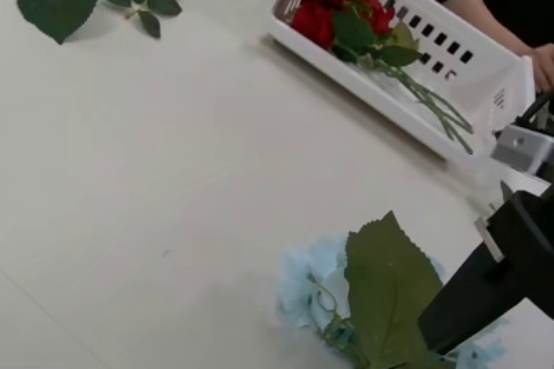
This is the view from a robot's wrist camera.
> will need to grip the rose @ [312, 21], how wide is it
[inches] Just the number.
2.3
